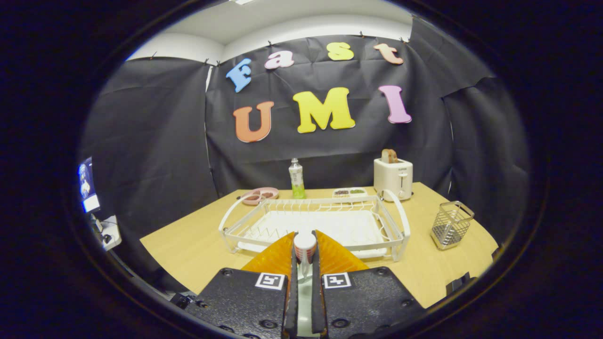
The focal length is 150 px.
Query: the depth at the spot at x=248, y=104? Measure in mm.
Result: 899 mm
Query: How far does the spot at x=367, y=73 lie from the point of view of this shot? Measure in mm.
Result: 710 mm
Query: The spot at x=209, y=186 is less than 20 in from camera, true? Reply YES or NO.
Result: NO
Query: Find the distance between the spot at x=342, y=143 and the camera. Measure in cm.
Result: 84.6 cm
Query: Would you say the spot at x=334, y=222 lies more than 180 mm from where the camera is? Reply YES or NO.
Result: YES
